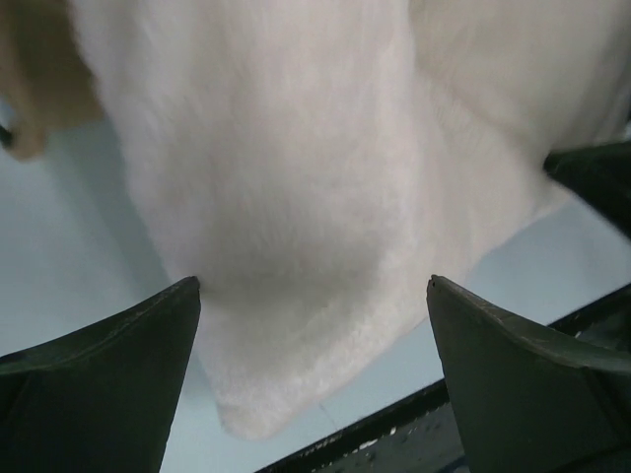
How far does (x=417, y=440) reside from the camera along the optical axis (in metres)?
0.320

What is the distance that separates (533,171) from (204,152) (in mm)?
211

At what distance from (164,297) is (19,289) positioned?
0.179 m

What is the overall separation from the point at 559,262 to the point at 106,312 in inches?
15.32

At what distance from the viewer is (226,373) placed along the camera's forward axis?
17.3cm

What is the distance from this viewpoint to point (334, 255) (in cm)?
15.9

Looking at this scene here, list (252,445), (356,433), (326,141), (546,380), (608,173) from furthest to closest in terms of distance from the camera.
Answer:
(356,433), (252,445), (608,173), (326,141), (546,380)

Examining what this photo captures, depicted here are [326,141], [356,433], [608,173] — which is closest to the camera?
[326,141]

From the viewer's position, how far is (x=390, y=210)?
0.158m

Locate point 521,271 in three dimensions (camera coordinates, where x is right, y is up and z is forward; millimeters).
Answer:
(188, -33, 351)

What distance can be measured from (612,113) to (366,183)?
22.7 centimetres

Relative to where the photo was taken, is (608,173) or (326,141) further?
(608,173)

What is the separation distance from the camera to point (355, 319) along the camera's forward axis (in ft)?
0.554

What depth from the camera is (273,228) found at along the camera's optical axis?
0.495 feet

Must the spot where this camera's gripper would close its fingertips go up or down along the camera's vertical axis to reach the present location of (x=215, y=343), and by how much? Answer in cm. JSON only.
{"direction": "down", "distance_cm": 3.0}

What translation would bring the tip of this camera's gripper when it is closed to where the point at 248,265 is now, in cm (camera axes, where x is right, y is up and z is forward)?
(-2.6, 0.5, 0.9)

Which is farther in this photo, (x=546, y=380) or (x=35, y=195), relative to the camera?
(x=35, y=195)

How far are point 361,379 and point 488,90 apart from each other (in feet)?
0.741

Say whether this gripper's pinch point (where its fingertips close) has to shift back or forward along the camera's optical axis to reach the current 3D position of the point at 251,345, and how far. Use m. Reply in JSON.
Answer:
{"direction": "forward", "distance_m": 0.021}

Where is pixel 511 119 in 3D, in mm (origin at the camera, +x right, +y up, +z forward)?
(118, 70, 232)

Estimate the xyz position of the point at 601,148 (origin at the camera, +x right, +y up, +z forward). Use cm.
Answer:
(16.1, 4.9, 21.5)

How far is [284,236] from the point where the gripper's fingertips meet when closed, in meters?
0.021

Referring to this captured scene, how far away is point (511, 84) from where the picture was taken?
228 mm

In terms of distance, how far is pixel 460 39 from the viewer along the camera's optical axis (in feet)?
0.704

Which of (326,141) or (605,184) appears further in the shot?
(605,184)

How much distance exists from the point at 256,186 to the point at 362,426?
247mm

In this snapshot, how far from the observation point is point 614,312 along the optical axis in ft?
1.269
